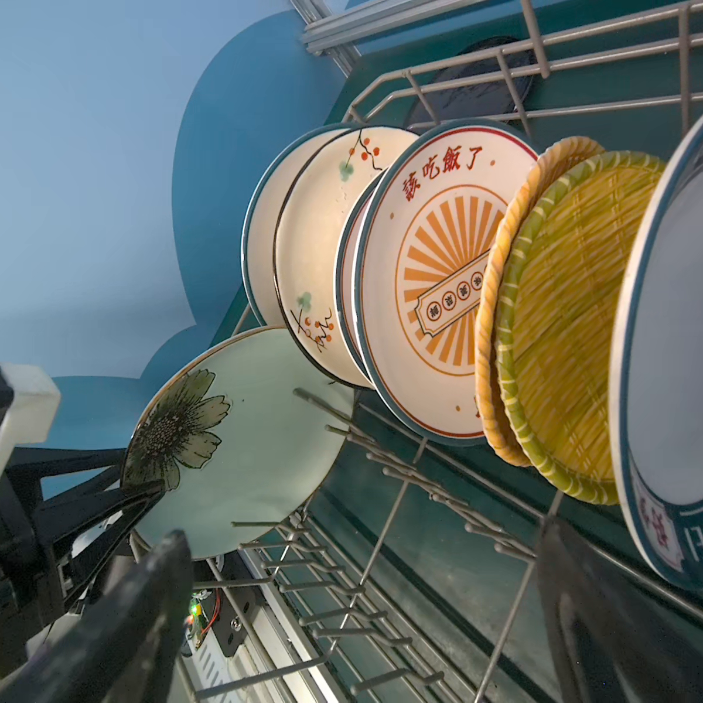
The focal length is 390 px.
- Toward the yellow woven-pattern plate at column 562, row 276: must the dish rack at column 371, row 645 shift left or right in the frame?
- right
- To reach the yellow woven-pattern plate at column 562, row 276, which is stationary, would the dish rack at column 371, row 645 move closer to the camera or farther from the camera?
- closer
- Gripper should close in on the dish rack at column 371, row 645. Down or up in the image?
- down
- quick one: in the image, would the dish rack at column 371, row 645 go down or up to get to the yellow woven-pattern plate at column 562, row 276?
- up
